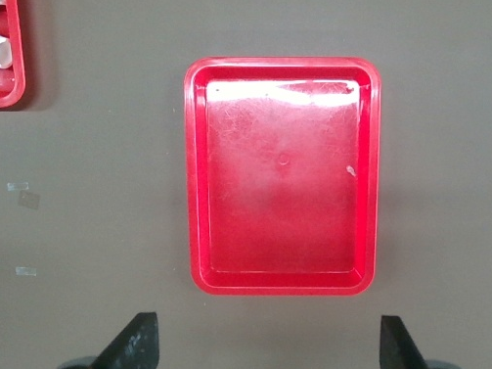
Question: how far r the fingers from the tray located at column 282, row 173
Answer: Around 39.5 cm to the tray located at column 282, row 173.

